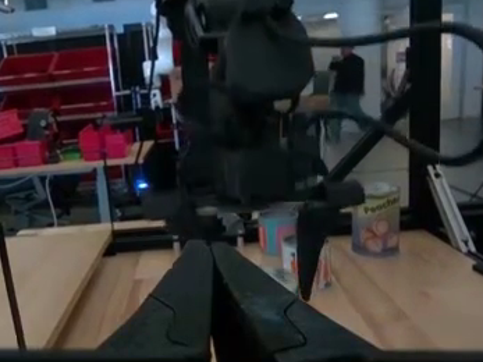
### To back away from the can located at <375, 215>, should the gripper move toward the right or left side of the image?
left

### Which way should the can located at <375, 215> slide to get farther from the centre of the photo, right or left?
right

